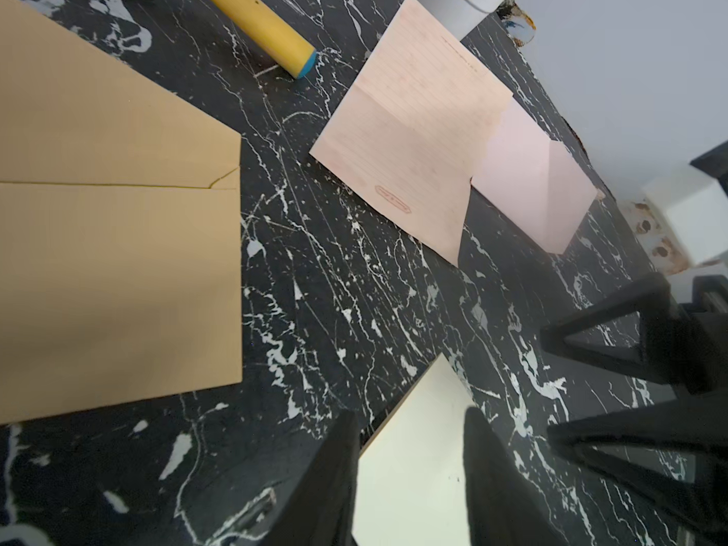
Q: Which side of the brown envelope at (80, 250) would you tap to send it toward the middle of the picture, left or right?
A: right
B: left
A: B
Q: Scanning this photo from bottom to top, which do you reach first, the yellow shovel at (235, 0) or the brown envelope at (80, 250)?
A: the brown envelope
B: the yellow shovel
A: A
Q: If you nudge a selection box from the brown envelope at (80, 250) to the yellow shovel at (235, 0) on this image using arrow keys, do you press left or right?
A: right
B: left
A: A
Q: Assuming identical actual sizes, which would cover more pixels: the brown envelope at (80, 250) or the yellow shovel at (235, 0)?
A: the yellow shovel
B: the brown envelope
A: B
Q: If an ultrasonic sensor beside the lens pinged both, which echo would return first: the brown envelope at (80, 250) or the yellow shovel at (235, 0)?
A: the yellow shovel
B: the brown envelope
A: B
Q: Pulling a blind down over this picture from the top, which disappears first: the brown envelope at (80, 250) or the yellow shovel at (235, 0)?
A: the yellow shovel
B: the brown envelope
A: A
